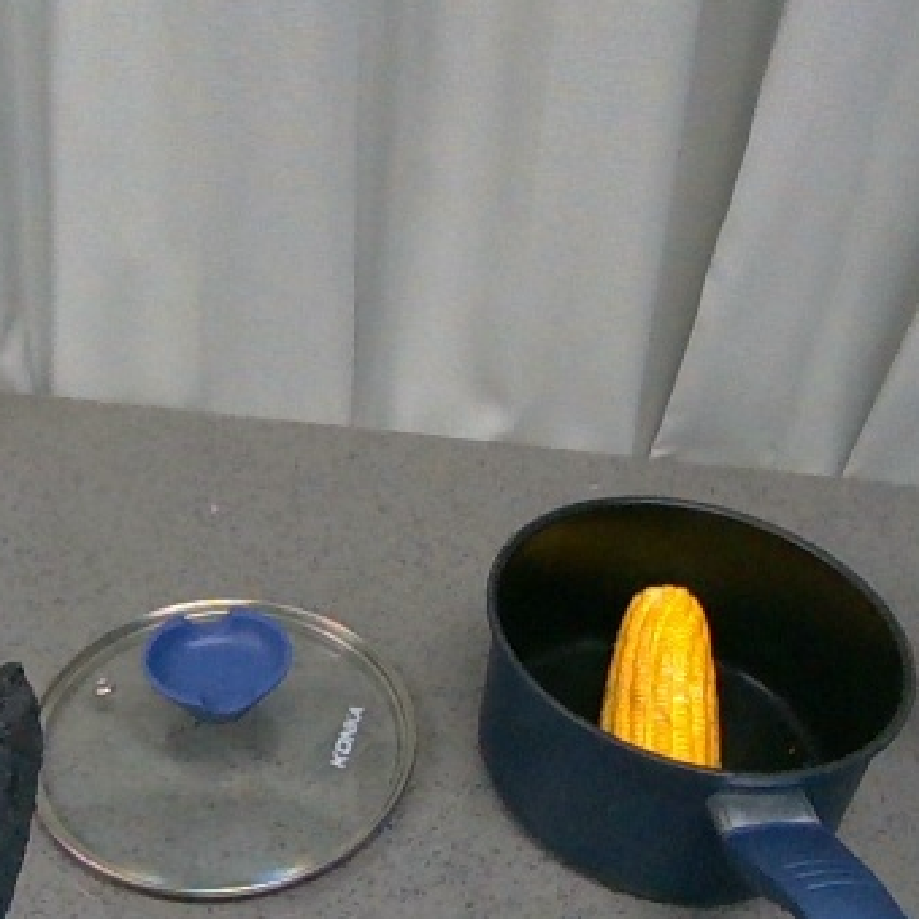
Q: Estimate how much forward motion is left before the fingertips draw level with the corn.
A: 0.25 meters
Q: How far in front of the end effector tip, along its axis, is the pot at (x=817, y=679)?
A: 0.30 meters
Q: what sideways move puts the gripper in line with the pot?
A: Right: 0.19 meters
Q: How far should you strafe to line up with the corn?
A: Right: 0.10 meters
